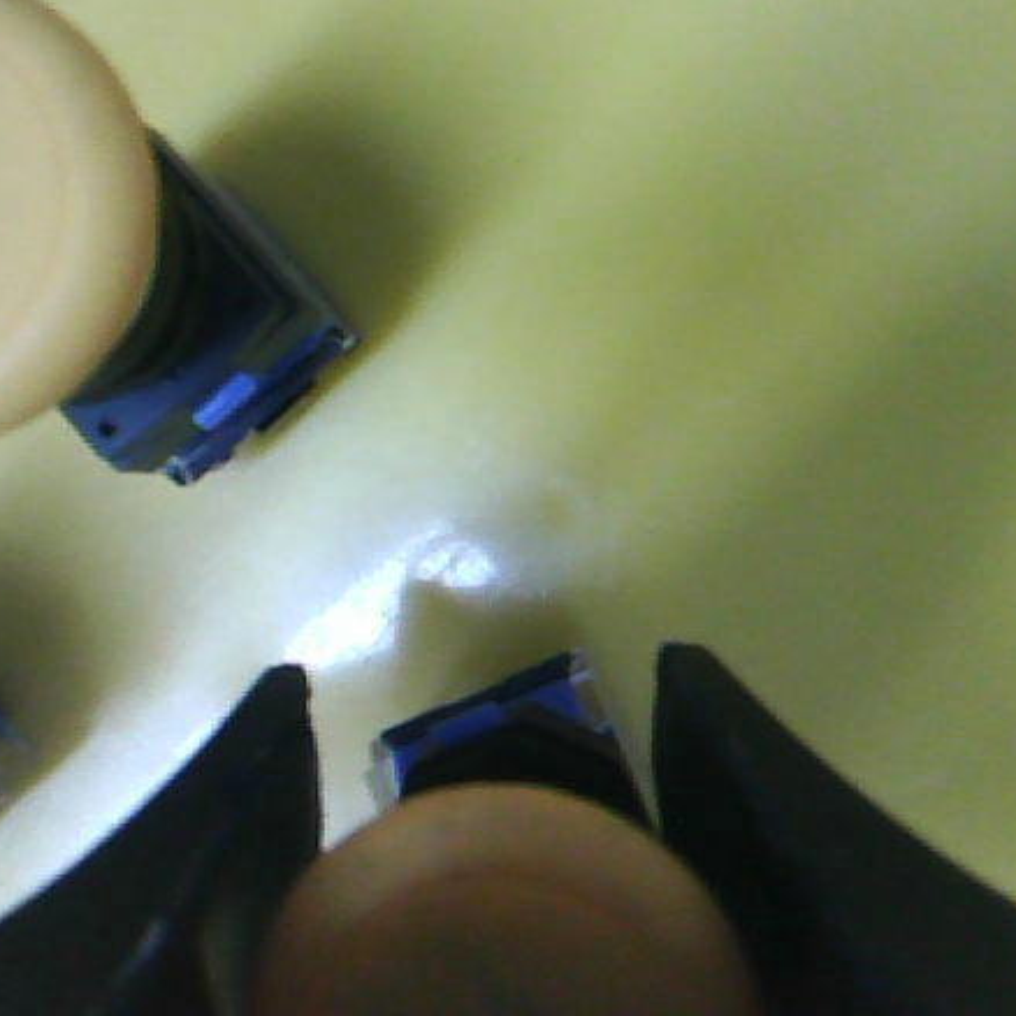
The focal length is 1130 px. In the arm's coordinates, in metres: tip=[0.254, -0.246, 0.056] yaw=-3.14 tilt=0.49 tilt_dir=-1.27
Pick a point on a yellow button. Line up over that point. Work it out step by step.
Yellow button: at (509, 891)
Going straight down, the gripper lands at: (497, 743)
Error right in the picture ~ 0.007 m
Error up in the picture ~ -0.003 m
Picture right, in the arm's axes = (cos(yaw), sin(yaw)) = (cos(-3.14), sin(-3.14)) = (-1.000, -0.002)
Picture up, in the arm's axes = (-sin(yaw), cos(yaw)) = (0.002, -1.000)
Move = error right * picture right + error up * picture up = 0.007 * (-1.000, -0.002) + (-0.003) * (0.002, -1.000) = (-0.007, 0.003) m
Target = tip + move = (0.254, -0.246) + (-0.007, 0.003) = (0.247, -0.243) m
Length of the move = sqrt((-0.007)**2 + 0.003**2) = 0.008 m
Lined up to begin with (within 0.02 m)? 0.008 < 0.02, so yes
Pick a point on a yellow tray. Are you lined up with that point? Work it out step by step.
Yellow tray: at (787, 298)
Going straight down, the gripper lands at: (497, 743)
Error right in the picture ~ 0.037 m
Error up in the picture ~ 0.056 m
Picture right, in the arm's axes = (cos(yaw), sin(yaw)) = (cos(-3.14), sin(-3.14)) = (-1.000, -0.002)
Picture up, in the arm's axes = (-sin(yaw), cos(yaw)) = (0.002, -1.000)
Move = error right * picture right + error up * picture up = 0.037 * (-1.000, -0.002) + 0.056 * (0.002, -1.000) = (-0.037, -0.056) m
Target = tip + move = (0.254, -0.246) + (-0.037, -0.056) = (0.217, -0.302) m
Length of the move = sqrt((-0.037)**2 + (-0.056)**2) = 0.067 m
Lined up (within 0.02 m)? 0.067 >= 0.02, so no
